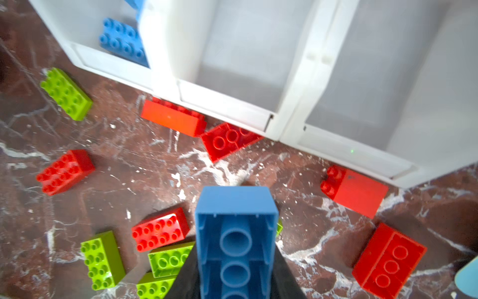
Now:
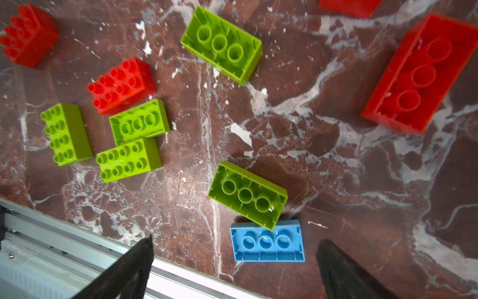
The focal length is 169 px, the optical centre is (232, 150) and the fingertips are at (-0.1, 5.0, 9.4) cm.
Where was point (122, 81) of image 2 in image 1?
[165, 229]
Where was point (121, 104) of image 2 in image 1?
[162, 246]
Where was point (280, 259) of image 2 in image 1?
out of view
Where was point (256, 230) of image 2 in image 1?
out of view
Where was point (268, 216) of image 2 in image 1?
out of view
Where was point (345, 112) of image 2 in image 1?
[340, 265]
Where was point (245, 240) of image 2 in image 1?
out of view
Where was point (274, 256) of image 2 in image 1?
out of view
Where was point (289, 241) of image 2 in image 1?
out of view
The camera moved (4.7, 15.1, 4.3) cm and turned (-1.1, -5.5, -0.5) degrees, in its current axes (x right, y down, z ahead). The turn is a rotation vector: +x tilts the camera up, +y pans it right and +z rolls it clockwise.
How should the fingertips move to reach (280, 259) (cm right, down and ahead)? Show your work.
Same point in image 1: out of view, so can't triangulate
Depth by eye: about 15.1 cm
Right of the camera: about 4.3 cm
Down from the camera: about 9.2 cm
From the fingertips = (right, down, depth) - fingertips = (4.3, 9.2, 15.1) - (-0.1, 5.0, 9.4) = (4.4, 4.2, 5.7) cm
Would closing now pinch that exact spot? no
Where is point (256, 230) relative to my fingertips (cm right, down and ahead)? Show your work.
Same point in image 1: out of view, so can't triangulate
Depth by eye: about 16.1 cm
Right of the camera: about 2.3 cm
Down from the camera: about 7.1 cm
From the fingertips = (right, down, depth) - fingertips = (2.3, 7.1, 16.1) - (-0.1, 5.0, 9.4) = (2.4, 2.1, 6.7) cm
Would closing now pinch that exact spot? no
